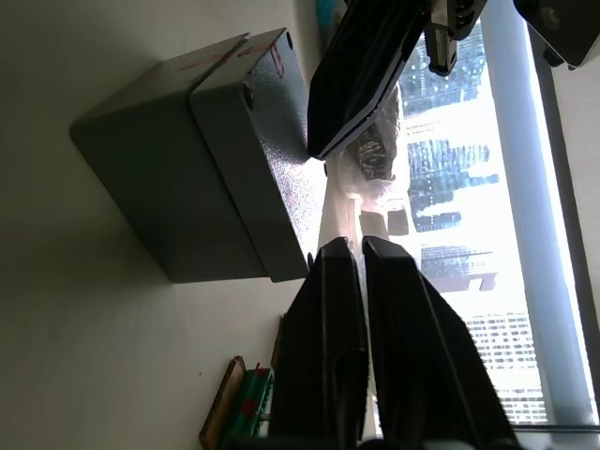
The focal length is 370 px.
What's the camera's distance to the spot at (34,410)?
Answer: Around 80 mm.
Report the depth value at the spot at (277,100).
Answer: Around 116 mm.
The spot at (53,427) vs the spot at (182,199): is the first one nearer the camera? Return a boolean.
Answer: True
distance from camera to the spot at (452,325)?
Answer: Around 68 mm.
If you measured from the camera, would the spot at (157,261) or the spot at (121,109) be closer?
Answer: The spot at (121,109).
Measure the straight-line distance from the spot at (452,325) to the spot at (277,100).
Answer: Around 83 mm.
